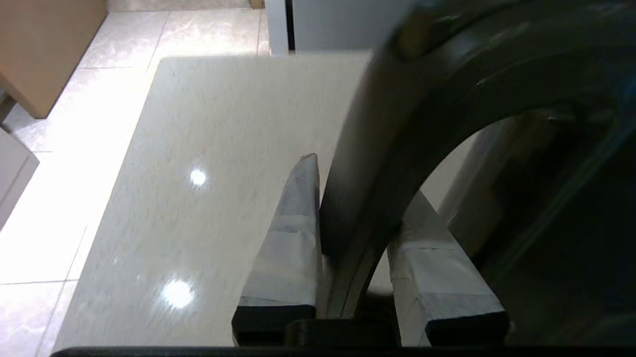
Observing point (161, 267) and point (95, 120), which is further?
point (95, 120)

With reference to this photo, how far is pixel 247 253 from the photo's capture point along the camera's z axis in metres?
0.299

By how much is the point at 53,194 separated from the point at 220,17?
1630 millimetres

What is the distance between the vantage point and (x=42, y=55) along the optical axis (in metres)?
1.581

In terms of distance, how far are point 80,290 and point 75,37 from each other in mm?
2176

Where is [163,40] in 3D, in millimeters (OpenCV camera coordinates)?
(-1016, -948, 2135)

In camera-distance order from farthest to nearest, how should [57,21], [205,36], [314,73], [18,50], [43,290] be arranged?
[205,36] → [57,21] → [18,50] → [43,290] → [314,73]

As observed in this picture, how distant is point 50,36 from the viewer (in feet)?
5.414

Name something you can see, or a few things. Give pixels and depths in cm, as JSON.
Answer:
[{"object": "tiled floor", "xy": [44, 208], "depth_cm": 128.8}]

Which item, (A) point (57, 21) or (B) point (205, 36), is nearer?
(A) point (57, 21)

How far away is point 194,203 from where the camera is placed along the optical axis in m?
0.329

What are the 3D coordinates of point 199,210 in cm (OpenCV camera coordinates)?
(-11.8, 2.6, 32.4)

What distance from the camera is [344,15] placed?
1495 millimetres

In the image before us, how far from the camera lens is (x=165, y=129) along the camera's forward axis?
38.9 cm

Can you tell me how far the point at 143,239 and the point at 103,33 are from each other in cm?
247.1

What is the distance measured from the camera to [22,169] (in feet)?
4.283

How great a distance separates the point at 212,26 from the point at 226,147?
223.8cm

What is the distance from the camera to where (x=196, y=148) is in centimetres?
37.3
